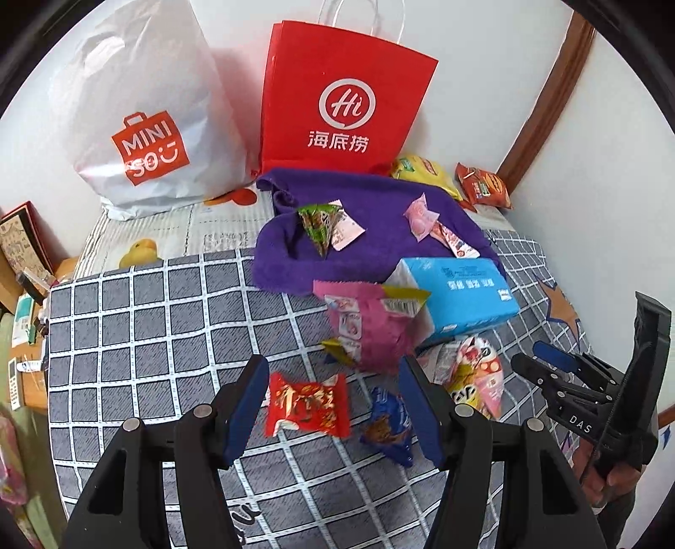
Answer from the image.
The difference in camera distance, the spot at pixel (x=172, y=222) minus the spot at pixel (x=203, y=104), is 0.089 metres.
The z-distance from the camera to the spot at pixel (x=161, y=212) is 0.309 metres.
The direct distance between the spot at pixel (x=203, y=104) and the spot at pixel (x=310, y=156) works out to 0.189 metres.
